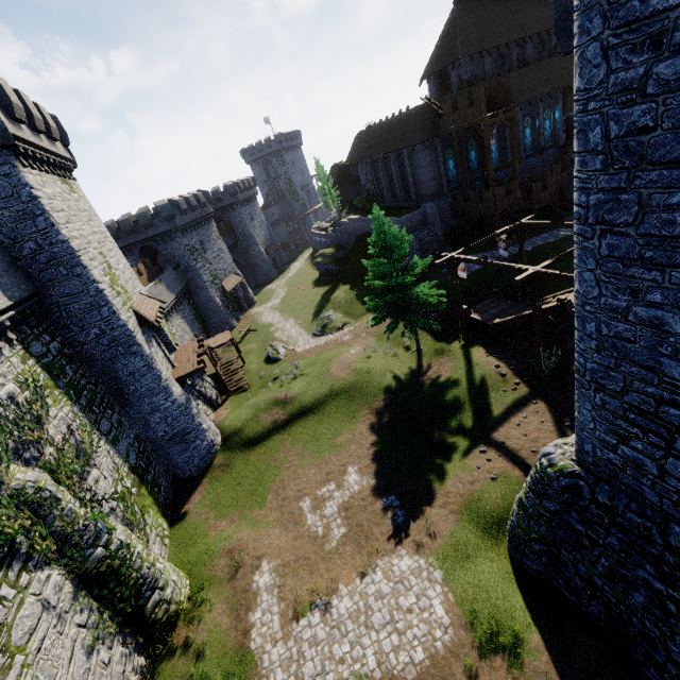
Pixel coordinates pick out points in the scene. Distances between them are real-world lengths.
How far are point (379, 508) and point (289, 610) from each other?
5532 mm

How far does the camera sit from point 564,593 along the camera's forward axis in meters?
10.8

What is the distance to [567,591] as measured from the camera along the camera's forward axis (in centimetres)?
1075

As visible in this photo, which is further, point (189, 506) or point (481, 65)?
point (481, 65)

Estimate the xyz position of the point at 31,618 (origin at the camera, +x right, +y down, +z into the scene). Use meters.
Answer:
(-8.72, 7.88, 9.61)

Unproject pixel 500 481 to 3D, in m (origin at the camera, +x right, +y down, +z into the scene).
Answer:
(7.18, 6.33, 15.17)

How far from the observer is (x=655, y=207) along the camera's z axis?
205 inches

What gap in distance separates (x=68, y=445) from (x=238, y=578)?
9213 mm

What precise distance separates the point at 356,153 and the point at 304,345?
2881 cm

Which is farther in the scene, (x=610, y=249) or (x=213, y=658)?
(x=213, y=658)

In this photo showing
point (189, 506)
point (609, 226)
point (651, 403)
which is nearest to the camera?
point (609, 226)

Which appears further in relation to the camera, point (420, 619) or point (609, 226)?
point (420, 619)

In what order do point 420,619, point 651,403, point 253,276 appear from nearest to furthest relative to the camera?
point 651,403 → point 420,619 → point 253,276

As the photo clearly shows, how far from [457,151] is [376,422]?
27339mm

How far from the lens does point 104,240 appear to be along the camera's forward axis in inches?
917

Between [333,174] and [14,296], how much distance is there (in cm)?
5194

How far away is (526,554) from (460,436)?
736cm

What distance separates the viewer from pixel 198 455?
22406mm

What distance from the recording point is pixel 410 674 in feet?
35.1

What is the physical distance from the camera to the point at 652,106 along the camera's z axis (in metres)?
4.71

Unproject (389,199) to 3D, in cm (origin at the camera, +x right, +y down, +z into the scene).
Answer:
(629, -1792, 4328)

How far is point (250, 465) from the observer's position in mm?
22422

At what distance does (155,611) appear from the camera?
44.6ft
